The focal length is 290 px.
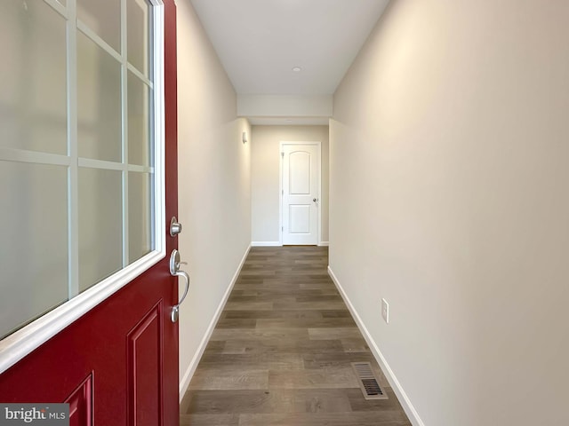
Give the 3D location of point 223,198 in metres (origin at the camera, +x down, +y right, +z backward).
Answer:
(-0.14, -0.58, -2.79)

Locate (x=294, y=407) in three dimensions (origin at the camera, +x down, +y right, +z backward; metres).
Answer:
(1.05, 0.06, -1.57)

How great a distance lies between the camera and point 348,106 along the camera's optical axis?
111 inches

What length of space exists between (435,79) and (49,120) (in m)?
1.36

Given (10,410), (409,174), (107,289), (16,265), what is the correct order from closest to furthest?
(10,410) → (16,265) → (107,289) → (409,174)

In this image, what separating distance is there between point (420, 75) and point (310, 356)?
184 centimetres

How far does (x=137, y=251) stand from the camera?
0.94 metres

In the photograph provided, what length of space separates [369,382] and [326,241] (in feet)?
12.8

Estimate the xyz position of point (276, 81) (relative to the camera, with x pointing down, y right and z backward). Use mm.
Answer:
(-1409, -81, -3105)

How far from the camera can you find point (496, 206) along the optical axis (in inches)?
35.3

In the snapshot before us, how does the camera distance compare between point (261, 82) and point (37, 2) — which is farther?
point (261, 82)

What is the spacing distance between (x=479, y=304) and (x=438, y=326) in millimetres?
291

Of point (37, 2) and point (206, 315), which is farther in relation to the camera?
point (206, 315)

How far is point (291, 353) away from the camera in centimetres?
206

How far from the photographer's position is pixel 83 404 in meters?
0.61

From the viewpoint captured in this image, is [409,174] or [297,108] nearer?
[409,174]

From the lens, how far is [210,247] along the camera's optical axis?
7.39 feet

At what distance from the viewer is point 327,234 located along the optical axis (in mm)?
5617

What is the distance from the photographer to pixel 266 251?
5211 millimetres

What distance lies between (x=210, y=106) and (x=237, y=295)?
1.94m

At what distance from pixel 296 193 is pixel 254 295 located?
280 centimetres

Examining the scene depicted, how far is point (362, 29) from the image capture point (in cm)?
207

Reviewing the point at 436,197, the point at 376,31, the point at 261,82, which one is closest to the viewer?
the point at 436,197
